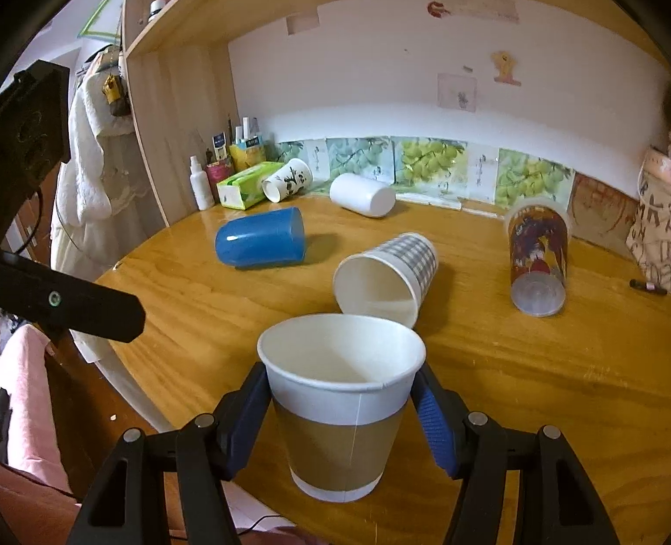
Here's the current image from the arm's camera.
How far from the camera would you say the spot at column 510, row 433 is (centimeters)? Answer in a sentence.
The depth is 6.2 centimetres.

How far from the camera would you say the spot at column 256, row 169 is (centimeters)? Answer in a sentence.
The depth is 52.5 centimetres.

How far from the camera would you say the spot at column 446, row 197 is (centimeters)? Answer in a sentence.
The depth is 44.2 centimetres.

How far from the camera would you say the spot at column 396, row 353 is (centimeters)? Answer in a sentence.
The depth is 11.1 centimetres.

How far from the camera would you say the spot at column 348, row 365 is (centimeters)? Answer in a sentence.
The depth is 11.8 centimetres.

